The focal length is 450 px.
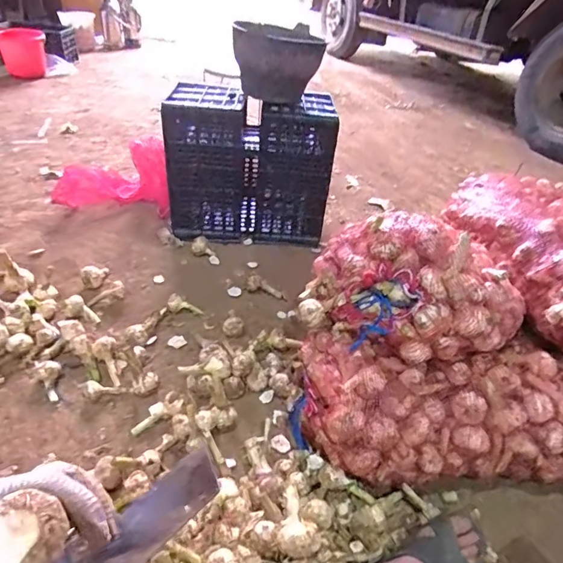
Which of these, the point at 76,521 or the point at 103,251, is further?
the point at 103,251

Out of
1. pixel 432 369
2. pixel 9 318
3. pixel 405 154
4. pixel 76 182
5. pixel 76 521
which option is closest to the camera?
pixel 76 521

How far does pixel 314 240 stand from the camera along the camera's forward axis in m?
1.502

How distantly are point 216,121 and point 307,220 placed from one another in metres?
0.422

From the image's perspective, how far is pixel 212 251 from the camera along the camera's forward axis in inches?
55.17

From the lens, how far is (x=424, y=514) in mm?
789

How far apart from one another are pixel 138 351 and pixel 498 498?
0.813 meters

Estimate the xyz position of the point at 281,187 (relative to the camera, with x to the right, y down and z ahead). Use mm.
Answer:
(-1, -300, 1421)

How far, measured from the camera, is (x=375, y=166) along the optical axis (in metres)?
2.179

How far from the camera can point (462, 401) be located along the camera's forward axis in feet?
2.496

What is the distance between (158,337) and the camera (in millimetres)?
1121

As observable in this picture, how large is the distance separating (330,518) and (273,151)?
1.007m

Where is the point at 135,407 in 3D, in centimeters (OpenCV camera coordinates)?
(-31.6, 27.3, 96.6)

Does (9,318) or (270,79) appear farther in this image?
(270,79)

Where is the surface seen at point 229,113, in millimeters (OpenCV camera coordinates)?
(-152, -494, 1313)

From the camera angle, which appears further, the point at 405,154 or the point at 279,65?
the point at 405,154

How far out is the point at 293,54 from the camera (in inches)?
48.91

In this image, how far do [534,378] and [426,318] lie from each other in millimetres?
246

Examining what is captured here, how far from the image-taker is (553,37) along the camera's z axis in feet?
7.546

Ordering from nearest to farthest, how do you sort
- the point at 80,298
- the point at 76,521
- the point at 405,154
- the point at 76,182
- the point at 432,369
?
the point at 76,521 → the point at 432,369 → the point at 80,298 → the point at 76,182 → the point at 405,154

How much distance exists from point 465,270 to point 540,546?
514 mm

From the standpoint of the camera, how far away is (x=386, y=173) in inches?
84.61

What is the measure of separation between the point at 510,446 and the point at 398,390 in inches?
9.01
